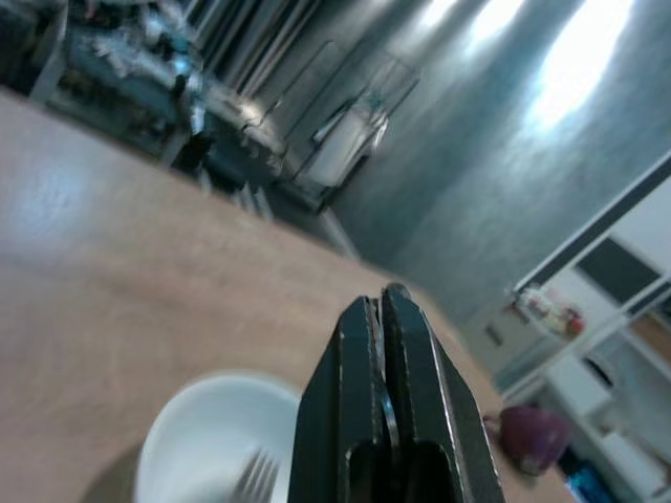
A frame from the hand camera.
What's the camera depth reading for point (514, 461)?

Along the camera's viewing axis, point (514, 461) is 59.0 cm out.

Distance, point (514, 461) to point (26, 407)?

Measured in 3D, the distance from point (514, 461) to point (26, 407) is 59.1 cm.

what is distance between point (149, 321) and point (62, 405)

The estimated distance from point (62, 405) to point (149, 321) is 9.6 cm.

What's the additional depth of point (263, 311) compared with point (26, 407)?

The distance from the camera to point (263, 311) exceeds that to point (26, 407) by 22.5 cm.

